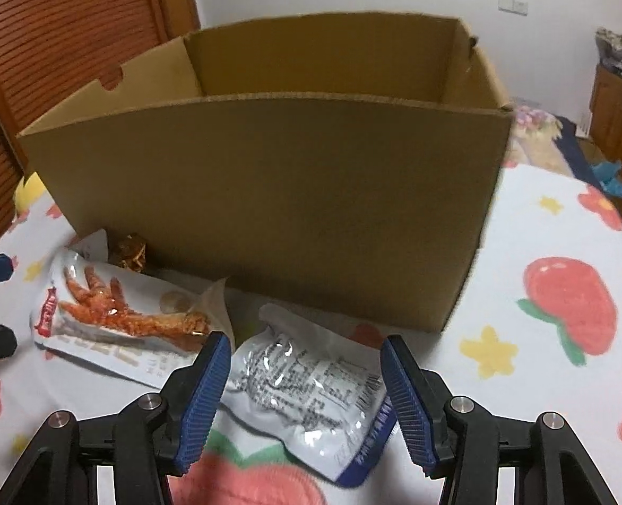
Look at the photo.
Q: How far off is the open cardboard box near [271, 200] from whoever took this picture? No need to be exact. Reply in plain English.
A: Approximately 12 cm.
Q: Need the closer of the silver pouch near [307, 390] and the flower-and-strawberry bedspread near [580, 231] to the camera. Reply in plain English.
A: Pretty sure it's the silver pouch.
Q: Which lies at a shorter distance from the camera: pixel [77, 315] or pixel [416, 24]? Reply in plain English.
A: The nearer one is pixel [77, 315].
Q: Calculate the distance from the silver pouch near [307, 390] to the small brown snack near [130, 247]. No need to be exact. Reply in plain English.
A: They're about 15 cm apart.
